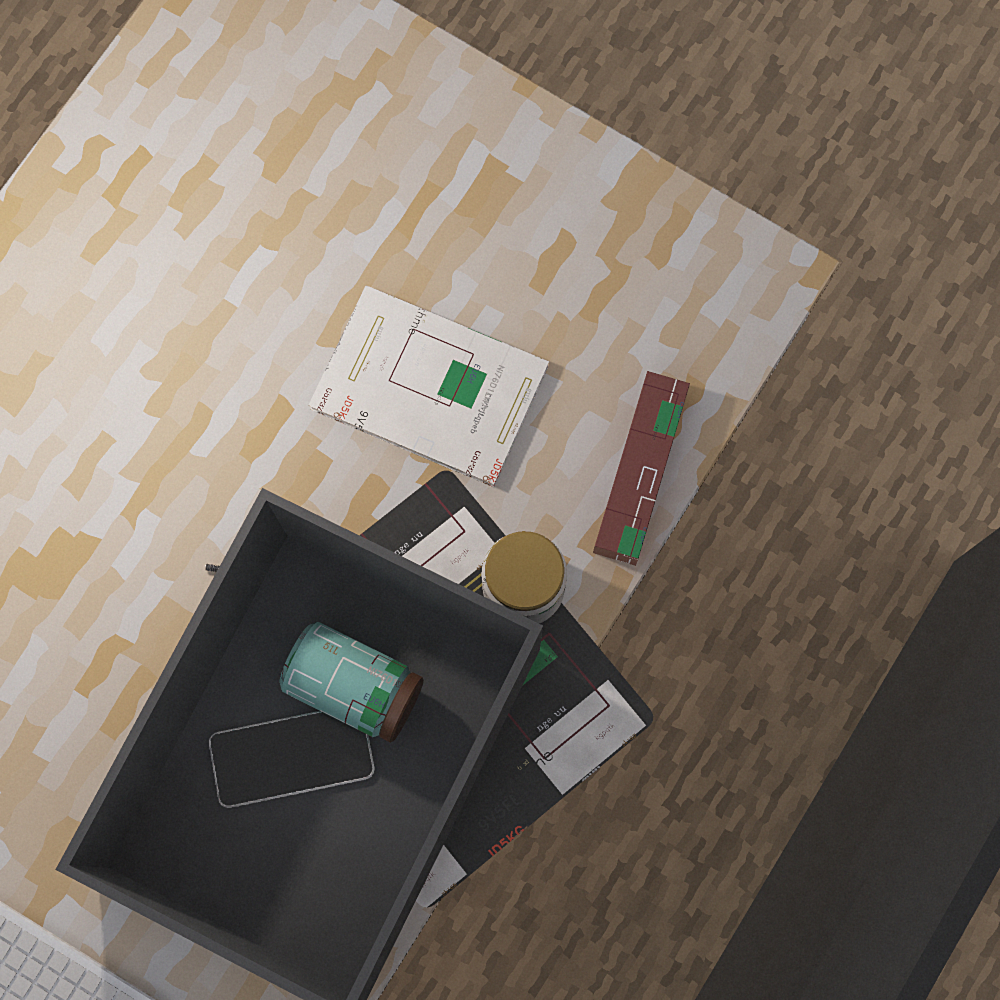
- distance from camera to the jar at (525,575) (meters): 1.72
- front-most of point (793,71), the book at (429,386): book at (429,386)
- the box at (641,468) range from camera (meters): 1.80
